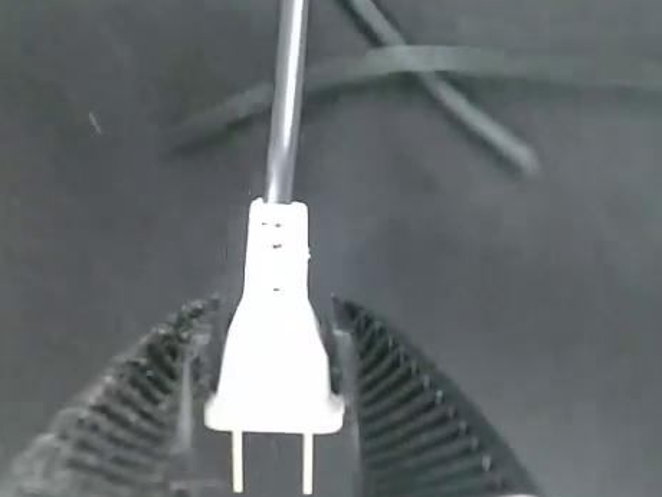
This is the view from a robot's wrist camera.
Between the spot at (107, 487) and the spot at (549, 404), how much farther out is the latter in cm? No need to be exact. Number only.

11

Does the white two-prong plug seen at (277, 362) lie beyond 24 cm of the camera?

No

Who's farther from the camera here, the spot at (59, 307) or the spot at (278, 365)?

spot at (59, 307)

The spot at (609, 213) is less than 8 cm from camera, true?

No

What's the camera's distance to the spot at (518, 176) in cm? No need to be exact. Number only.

16

